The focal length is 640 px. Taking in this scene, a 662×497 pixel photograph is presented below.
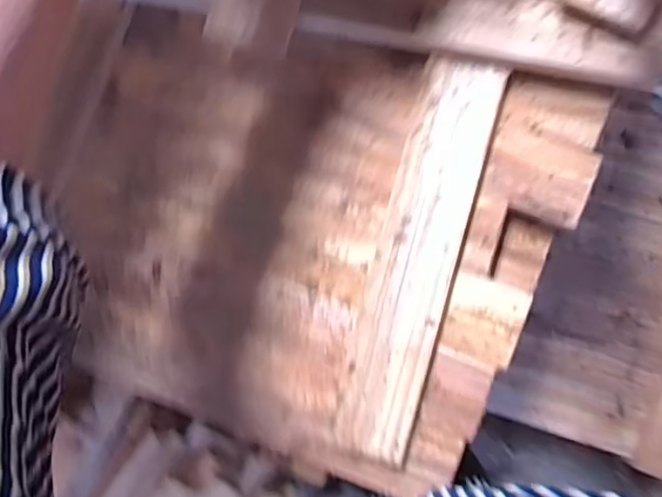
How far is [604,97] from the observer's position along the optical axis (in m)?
0.507

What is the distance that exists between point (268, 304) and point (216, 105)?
0.171 m

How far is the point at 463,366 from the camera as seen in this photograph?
19.96 inches

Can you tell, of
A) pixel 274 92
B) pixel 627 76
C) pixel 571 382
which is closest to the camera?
pixel 627 76

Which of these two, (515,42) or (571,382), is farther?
(571,382)

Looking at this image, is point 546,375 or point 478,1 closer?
point 478,1

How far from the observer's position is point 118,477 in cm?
108.0

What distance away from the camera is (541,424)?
3.658 feet

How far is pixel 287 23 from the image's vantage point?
47.9 cm

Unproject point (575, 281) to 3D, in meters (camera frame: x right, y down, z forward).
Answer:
(0.427, 0.057, 1.123)

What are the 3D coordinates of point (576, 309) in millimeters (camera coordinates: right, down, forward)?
(431, 106, 1128)

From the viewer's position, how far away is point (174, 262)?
53.3cm

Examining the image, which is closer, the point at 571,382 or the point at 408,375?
the point at 408,375

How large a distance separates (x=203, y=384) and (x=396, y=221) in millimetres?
203

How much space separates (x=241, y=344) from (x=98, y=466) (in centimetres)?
69.5

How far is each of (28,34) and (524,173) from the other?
378 mm

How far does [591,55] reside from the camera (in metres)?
0.473

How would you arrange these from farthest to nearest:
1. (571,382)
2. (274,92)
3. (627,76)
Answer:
1. (571,382)
2. (274,92)
3. (627,76)

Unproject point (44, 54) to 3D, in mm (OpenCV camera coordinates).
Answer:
(-120, -82, 272)

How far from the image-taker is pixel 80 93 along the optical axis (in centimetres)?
53.8

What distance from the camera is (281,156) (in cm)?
52.9

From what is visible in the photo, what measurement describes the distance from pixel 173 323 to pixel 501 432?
106.3 cm

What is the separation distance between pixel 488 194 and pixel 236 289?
216mm
